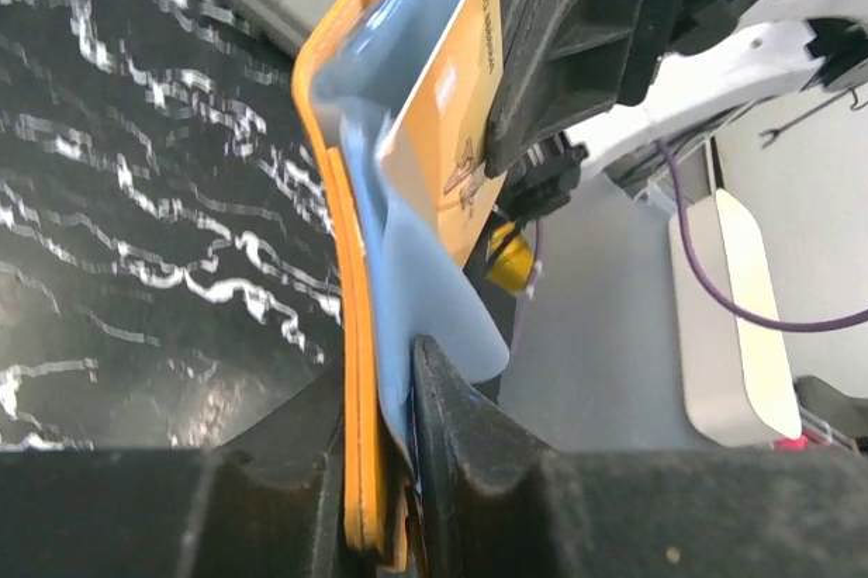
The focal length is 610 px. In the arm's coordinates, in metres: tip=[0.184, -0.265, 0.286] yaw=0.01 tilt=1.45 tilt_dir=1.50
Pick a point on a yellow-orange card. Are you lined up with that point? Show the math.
Yellow-orange card: at (436, 135)
Spot straight below the gripper: (124, 511)
Offset right in the picture ~ -0.016 m, after correcting for the viewing angle (in raw pixels, the point is right of the landing spot)
Offset up in the picture ~ 0.028 m
Picture right, in the arm's axes = (cos(yaw), sin(yaw)) = (cos(0.01), sin(0.01)) = (1.000, 0.010)
Picture up, in the arm's axes = (-sin(yaw), cos(yaw)) = (-0.010, 1.000)
Move = offset right * picture right + offset up * picture up = -0.016 * (1.000, 0.010) + 0.028 * (-0.010, 1.000) = (-0.016, 0.028) m
Goal = tip + move = (0.184, -0.265) + (-0.016, 0.028) = (0.168, -0.237) m
Distance to move = sqrt((-0.016)**2 + 0.028**2) = 0.032 m
Lined up (within 0.02 m)? 0.032 >= 0.02, so no
